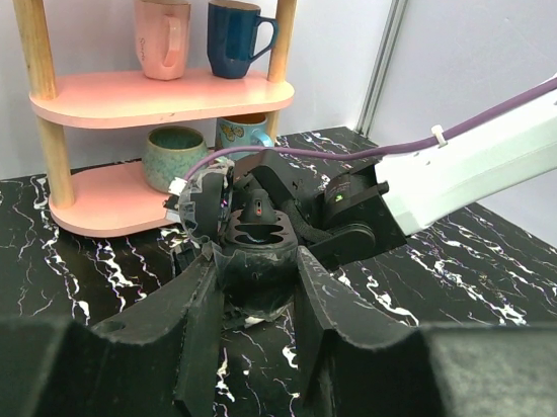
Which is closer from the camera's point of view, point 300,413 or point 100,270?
point 300,413

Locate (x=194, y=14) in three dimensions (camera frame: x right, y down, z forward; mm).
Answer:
(-148, -344, 685)

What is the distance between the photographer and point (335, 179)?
382 millimetres

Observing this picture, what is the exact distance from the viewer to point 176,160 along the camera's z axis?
59.2cm

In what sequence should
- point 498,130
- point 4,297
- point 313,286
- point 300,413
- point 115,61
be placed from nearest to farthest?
point 300,413, point 313,286, point 498,130, point 4,297, point 115,61

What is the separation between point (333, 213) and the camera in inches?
13.24

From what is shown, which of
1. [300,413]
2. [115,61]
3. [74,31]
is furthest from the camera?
[115,61]

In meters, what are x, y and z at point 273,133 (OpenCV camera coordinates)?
(-0.009, -0.137, 0.713)

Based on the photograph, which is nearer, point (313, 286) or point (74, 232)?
point (313, 286)

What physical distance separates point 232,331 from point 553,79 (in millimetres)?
397

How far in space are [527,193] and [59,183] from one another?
0.85m

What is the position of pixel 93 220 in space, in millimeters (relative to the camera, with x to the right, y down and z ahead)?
(-266, 17, 556)

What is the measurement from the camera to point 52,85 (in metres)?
0.48

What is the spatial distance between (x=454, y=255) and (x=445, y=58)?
1.565 feet

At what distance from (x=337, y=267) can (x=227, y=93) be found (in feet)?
1.16

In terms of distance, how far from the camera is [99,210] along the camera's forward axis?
576 millimetres

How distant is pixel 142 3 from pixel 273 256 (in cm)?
54.1

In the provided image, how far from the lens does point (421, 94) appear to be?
3.138 feet

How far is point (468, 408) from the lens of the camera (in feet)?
0.10

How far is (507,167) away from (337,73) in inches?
28.93

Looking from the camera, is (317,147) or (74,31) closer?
(74,31)

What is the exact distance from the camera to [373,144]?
1.02 meters

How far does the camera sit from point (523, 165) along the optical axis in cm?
29.7
